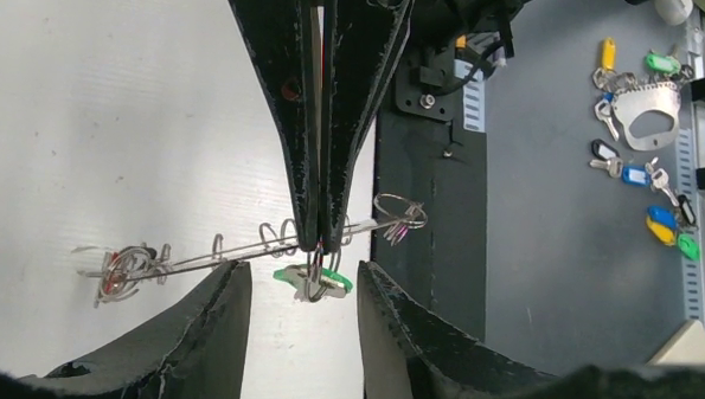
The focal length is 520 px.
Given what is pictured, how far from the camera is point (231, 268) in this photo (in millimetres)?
131

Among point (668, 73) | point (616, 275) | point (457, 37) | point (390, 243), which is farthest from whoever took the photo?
point (668, 73)

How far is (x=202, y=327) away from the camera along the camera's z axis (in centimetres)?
9.0

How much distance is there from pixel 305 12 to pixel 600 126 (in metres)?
0.617

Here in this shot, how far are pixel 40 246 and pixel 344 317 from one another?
0.792ft

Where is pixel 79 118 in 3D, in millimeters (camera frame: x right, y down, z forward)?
(-197, -58, 356)

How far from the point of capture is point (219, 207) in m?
0.399

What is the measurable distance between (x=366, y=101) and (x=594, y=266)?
56.1 centimetres

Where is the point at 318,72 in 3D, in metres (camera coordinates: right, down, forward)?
(-0.008, -0.030, 0.123)

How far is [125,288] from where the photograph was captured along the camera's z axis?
1.149ft

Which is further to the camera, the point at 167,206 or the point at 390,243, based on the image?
the point at 390,243

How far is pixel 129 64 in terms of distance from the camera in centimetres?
37.9

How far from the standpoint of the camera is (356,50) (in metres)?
0.117

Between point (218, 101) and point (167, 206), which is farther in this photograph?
point (218, 101)

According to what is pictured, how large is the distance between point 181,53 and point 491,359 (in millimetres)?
383

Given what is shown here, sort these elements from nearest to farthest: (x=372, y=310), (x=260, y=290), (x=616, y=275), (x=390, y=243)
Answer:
(x=372, y=310) < (x=260, y=290) < (x=390, y=243) < (x=616, y=275)

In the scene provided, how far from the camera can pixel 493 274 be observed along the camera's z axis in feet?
1.738

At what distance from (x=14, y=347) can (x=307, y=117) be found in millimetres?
306

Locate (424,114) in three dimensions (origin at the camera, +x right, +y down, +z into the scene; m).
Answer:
(0.068, -0.082, 0.505)

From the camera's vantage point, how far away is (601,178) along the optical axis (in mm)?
634

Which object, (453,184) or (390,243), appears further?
(453,184)

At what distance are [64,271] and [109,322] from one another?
0.155 feet

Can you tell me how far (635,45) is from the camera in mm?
707
